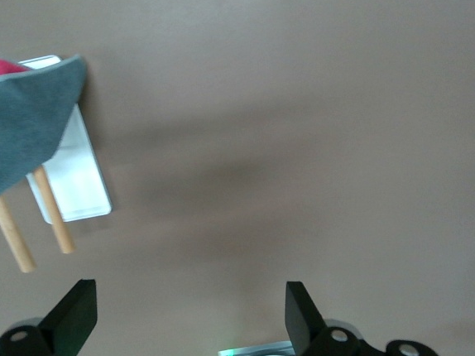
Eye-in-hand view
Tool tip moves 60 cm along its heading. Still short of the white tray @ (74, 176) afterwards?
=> No.
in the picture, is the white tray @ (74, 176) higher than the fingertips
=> Yes.
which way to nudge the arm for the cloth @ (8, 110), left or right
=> Left.
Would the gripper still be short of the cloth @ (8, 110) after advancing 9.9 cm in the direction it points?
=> Yes.
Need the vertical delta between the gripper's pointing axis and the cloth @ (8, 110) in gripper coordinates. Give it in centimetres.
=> 10.5 cm up.
